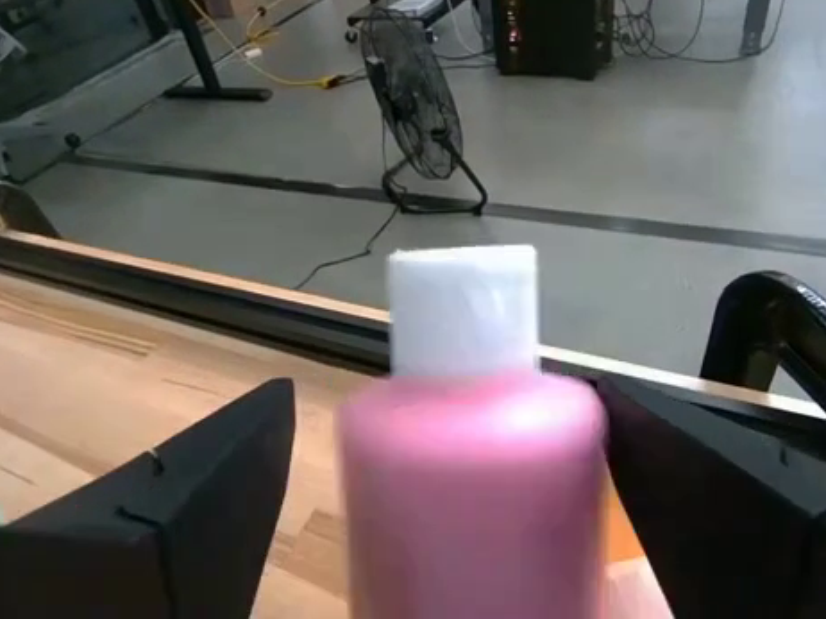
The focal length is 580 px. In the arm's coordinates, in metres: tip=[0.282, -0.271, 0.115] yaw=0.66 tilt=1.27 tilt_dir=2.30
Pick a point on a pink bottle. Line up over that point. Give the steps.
Pink bottle: pixel (471, 442)
Spot straight below the gripper: (457, 393)
Gap right in the image ~ 0.003 m
Gap up in the image ~ -0.024 m
Image right, in the arm's axes = (cos(yaw), sin(yaw)) = (cos(0.66), sin(0.66)) = (0.790, 0.613)
Image up, in the arm's axes = (-sin(yaw), cos(yaw)) = (-0.613, 0.790)
Move = gap right * image right + gap up * image up = 0.003 * (0.790, 0.613) + (-0.024) * (-0.613, 0.790) = (0.017, -0.017) m
New position = tip + move = (0.282, -0.271) + (0.017, -0.017) = (0.299, -0.288) m
Length of the move = sqrt(0.017**2 + (-0.017)**2) = 0.024 m
Already lined up (within 0.02 m)? 0.024 >= 0.02, so no
